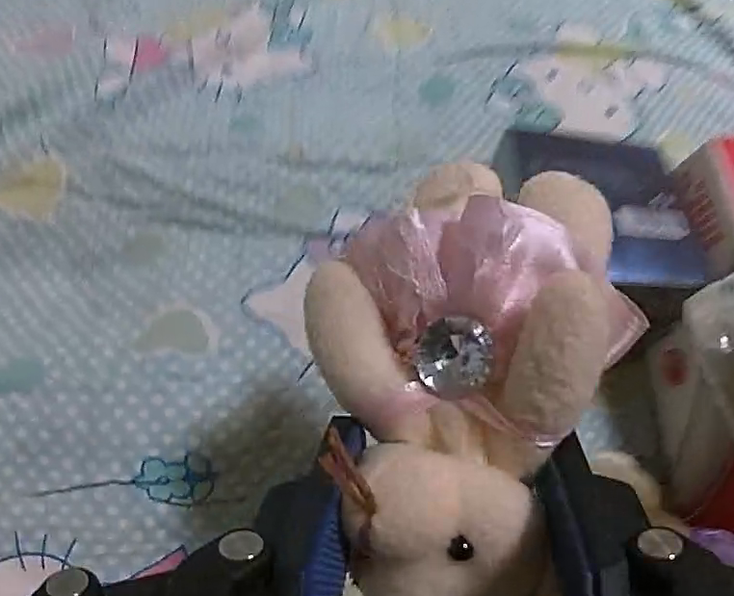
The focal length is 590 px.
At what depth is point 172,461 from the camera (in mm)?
194

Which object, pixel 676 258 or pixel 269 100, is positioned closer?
pixel 676 258

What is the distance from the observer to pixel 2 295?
0.21 meters

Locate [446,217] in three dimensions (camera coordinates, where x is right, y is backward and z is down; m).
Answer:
(0.016, -0.118, -0.016)

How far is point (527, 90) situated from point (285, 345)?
0.20 metres

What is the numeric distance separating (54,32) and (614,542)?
0.33 metres

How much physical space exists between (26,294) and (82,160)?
6.4 cm

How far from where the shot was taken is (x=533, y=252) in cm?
10.7

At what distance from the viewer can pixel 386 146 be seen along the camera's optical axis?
27.7 cm

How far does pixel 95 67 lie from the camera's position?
0.839 feet

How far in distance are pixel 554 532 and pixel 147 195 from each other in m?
0.21

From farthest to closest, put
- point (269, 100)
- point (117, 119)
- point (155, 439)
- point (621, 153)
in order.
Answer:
point (269, 100) > point (117, 119) > point (621, 153) > point (155, 439)

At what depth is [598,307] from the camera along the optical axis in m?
0.10

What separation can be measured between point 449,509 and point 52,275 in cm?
19.0

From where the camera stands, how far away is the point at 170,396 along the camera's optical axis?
0.665ft

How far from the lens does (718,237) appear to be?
0.20 meters

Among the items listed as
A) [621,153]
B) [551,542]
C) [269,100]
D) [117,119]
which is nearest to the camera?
[551,542]

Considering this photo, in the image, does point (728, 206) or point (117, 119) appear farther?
point (117, 119)

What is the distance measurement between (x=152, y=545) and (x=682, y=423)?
0.700 feet

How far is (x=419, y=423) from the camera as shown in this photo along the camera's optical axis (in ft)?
0.36

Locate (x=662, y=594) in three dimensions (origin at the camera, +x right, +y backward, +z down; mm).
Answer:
(38, -65, 41)

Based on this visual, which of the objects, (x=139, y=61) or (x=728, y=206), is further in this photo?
(x=139, y=61)

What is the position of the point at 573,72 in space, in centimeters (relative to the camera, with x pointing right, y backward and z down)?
(12.4, -32.8, -13.9)
